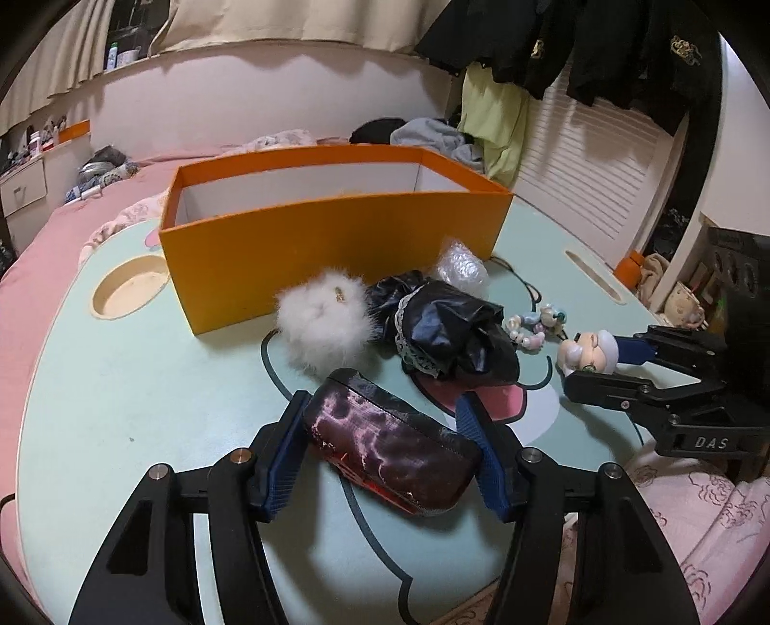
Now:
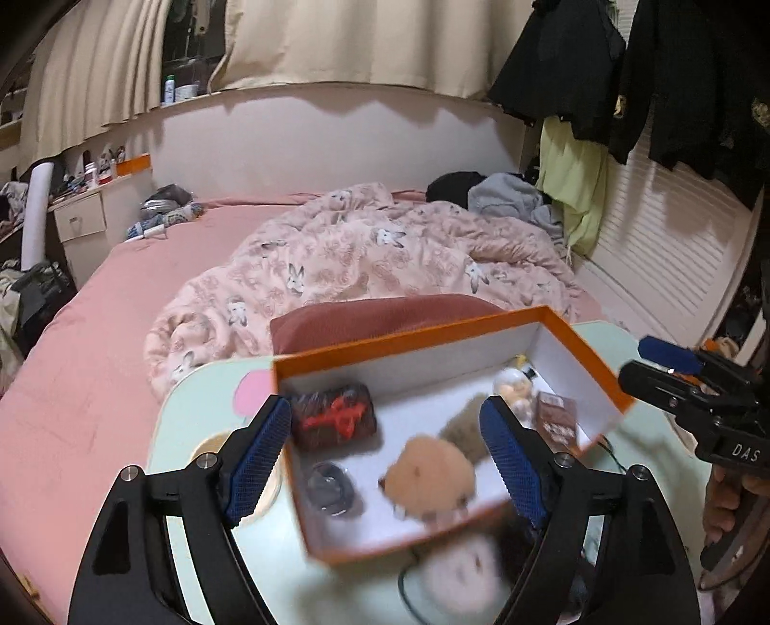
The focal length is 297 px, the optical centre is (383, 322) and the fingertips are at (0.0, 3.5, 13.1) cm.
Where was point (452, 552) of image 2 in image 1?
[309, 285]
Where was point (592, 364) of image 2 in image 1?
[465, 178]
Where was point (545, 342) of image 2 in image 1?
[426, 179]
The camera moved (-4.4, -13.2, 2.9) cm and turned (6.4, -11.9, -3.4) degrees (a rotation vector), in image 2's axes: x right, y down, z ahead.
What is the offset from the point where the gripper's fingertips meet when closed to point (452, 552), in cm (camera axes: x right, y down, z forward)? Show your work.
Same point in image 1: (309, 285)
Lens distortion: too large to triangulate
Depth by eye: about 12.4 cm
Right of the camera: about 3.8 cm
Down from the camera: about 12.7 cm
Offset = (right, down, depth) - fingertips = (3.8, 12.7, 12.4) - (0.0, 3.5, 13.1) = (3.8, 9.2, -0.7) cm
Between the fingers? no
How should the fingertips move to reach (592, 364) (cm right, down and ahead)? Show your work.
Same point in image 1: (465, 178)
Lens distortion: too large to triangulate
Depth by eye: about 20.0 cm
Right of the camera: about 17.4 cm
Down from the camera: about 3.5 cm
Offset = (right, down, depth) - fingertips = (17.4, 3.5, 20.0) - (0.0, 3.5, 13.1) = (17.4, 0.0, 6.9) cm
Between the fingers? no
